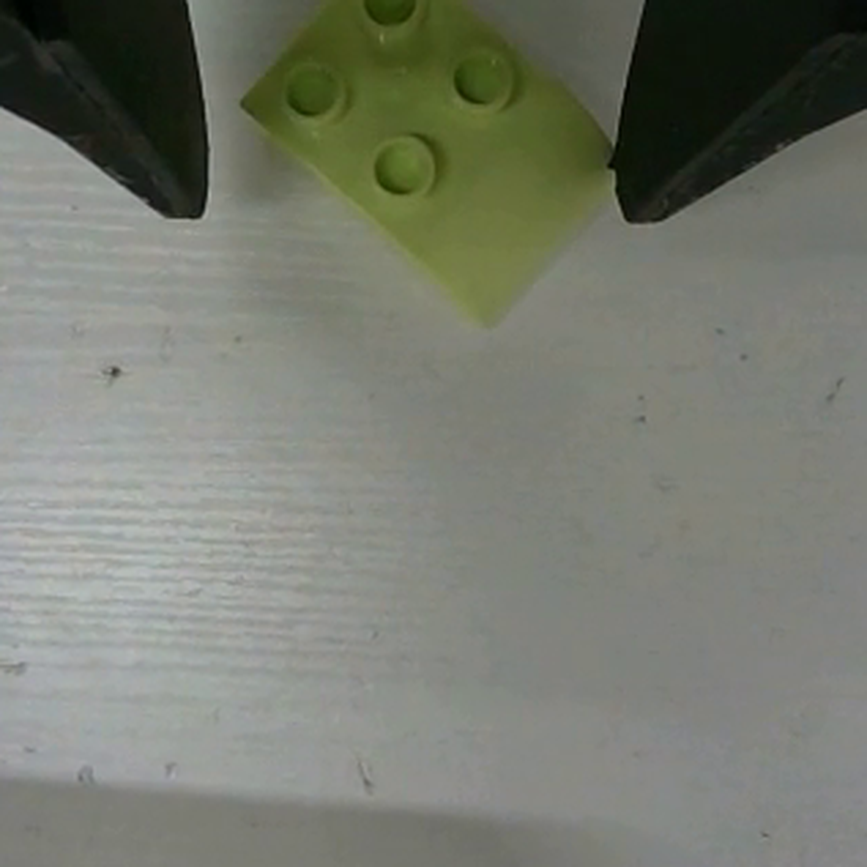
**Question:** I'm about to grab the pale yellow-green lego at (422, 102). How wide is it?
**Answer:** 0.030 m.

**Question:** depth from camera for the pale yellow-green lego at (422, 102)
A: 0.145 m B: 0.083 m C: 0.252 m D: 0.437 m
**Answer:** A

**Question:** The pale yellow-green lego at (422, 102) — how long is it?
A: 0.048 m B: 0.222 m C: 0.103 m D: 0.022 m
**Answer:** A

